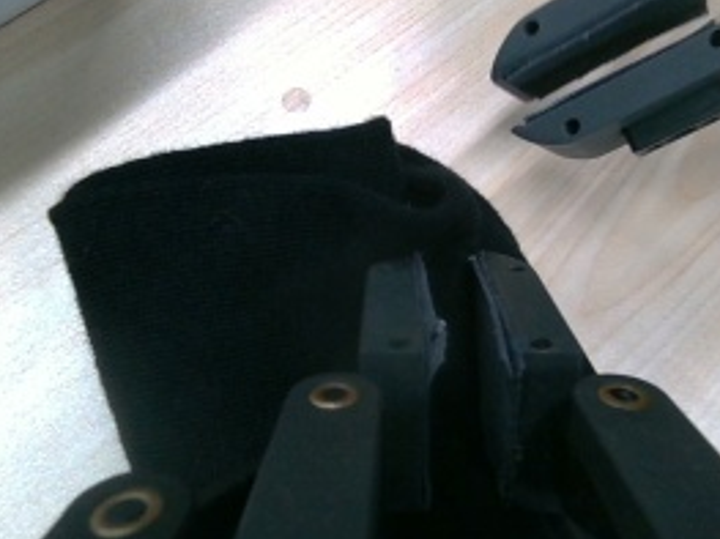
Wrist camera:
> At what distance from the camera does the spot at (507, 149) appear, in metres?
0.142 metres.
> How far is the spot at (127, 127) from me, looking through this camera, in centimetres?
12.5 centimetres.
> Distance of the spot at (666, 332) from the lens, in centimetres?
14.1 centimetres.
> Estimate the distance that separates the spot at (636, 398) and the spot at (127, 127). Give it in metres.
0.108 metres.
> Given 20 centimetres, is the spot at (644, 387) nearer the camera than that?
Yes.
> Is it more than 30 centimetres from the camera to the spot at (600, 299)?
No.
